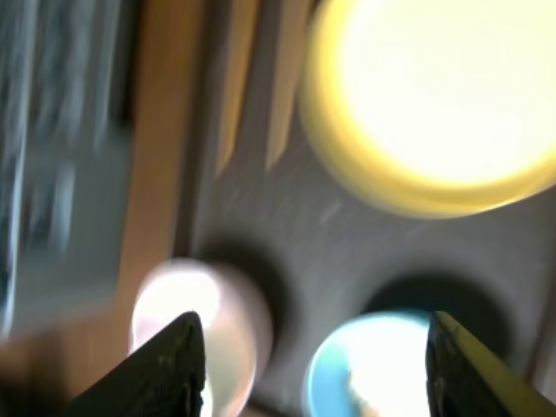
Which border of the frame, left or right, lies furthest from the yellow plate near (475, 67)? Answer: left
If arms enter from the left and right edges of the photo and the nearer arm always does the grasp, should the left arm take the yellow plate near (475, 67)? Answer: no
